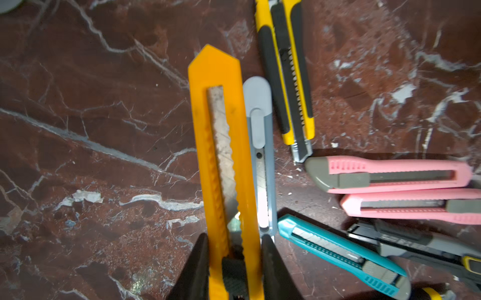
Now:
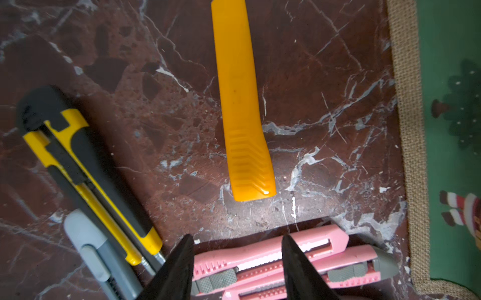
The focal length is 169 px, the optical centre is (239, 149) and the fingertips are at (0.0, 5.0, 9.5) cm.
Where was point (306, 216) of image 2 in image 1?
[435, 149]
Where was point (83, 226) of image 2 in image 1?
[262, 91]
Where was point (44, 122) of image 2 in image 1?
out of view
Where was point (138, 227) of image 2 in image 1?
[309, 107]
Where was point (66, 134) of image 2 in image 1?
[291, 1]
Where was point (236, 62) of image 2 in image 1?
out of view
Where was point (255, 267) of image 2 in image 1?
[385, 180]
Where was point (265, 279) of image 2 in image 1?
[391, 193]
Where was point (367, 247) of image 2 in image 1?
out of view
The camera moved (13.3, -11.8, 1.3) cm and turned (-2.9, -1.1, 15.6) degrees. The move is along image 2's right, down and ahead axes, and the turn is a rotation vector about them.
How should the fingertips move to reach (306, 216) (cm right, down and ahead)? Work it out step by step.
Match in image 1: (435, 149)
Lens distortion: small
With the camera's turn undone = (435, 149) rotated by (2.9, 1.1, -15.6) degrees = (436, 86)
Shift in x = 436 − 306 = 130 px
Pixels from centre = 436 − 239 = 197 px
Depth = (focal length × move right − pixels from centre × move ahead) / shift = (169 × 13.3 − 197 × 1.3) / 130 = (2247.7 − 256.1) / 130 = 1991.6 / 130 = 15.3 cm
Right of the camera ≈ 6.0 cm
Down from the camera ≈ 5.7 cm
From the fingertips = (right, down, depth) − fingertips = (6.0, 5.7, 15.3) − (0.0, 5.0, 9.5) = (6.0, 0.7, 5.8) cm
Between the fingers? no
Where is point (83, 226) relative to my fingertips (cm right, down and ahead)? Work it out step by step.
Match in image 1: (262, 91)
Lens distortion: small
With the camera's turn undone = (262, 91) rotated by (2.9, 1.1, -15.6) degrees = (248, 77)
Shift in x = 248 − 83 = 165 px
Pixels from centre = 248 − 239 = 9 px
Depth = (focal length × move right − pixels from centre × move ahead) / shift = (169 × 13.3 − 9 × 1.3) / 165 = (2247.7 − 11.7) / 165 = 2236 / 165 = 13.6 cm
Right of the camera ≈ -12.6 cm
Down from the camera ≈ 5.9 cm
From the fingertips = (right, down, depth) − fingertips = (-12.6, 5.9, 13.6) − (0.0, 5.0, 9.5) = (-12.6, 0.9, 4.1) cm
Between the fingers? no
